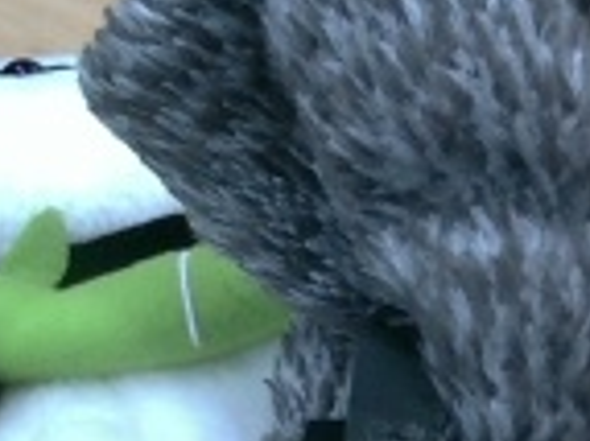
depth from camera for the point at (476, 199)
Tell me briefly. Seen from the camera, the point at (476, 199) lies at a depth of 7.9 centimeters.
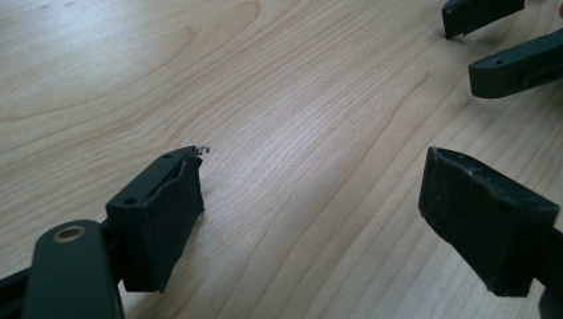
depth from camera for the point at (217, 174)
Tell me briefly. Seen from the camera, the point at (217, 174) lies at a depth of 11.2 centimeters.
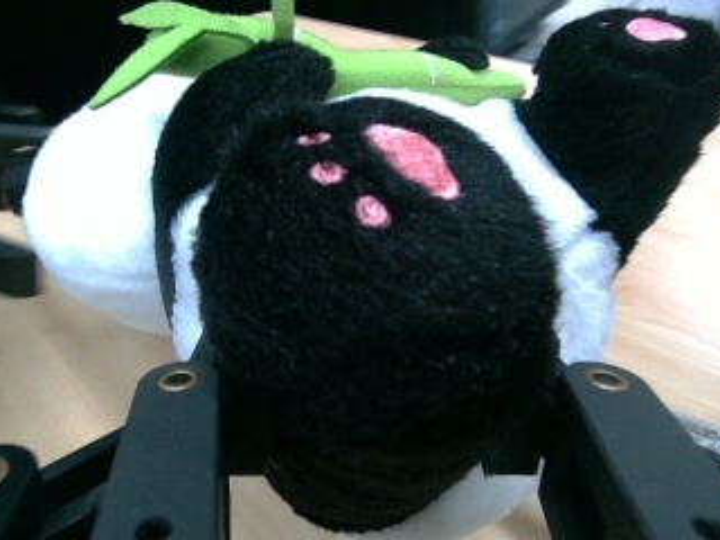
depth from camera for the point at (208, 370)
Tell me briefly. Seen from the camera, the point at (208, 370) lies at a depth of 7.5 centimeters.
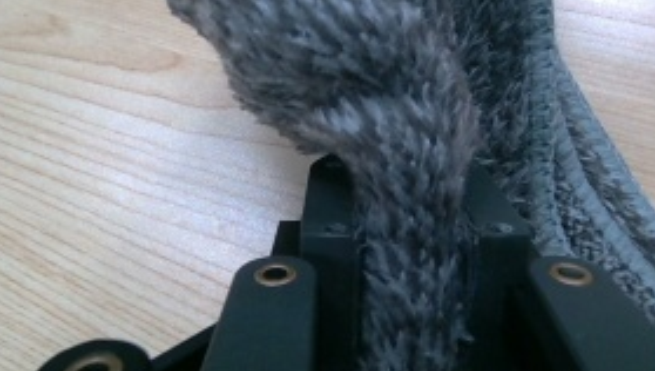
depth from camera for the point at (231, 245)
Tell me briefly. Seen from the camera, the point at (231, 245) lies at a depth of 12.9 centimeters.
